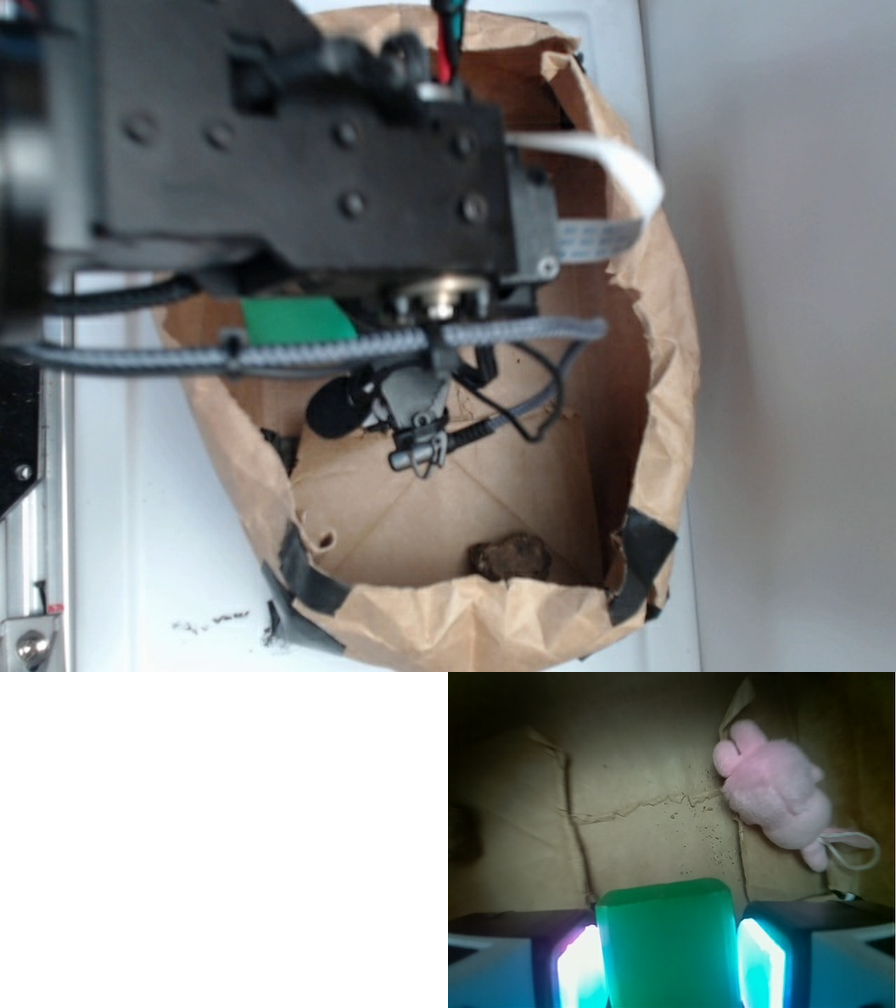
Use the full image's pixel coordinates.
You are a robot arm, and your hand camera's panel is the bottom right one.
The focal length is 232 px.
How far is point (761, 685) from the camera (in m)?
0.154
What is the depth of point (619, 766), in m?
0.158
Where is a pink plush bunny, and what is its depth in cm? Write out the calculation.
Location: (774, 794)
Edge pixels: (763, 831), (821, 771)
Size in the image = √((821 - 763)² + (831 - 771)²) = 83 px
Real size ≈ 4.6 cm
Depth = focal length × real size / size in the image = 232 × 4.6 / 83 = 12.9 cm
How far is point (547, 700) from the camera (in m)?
0.151
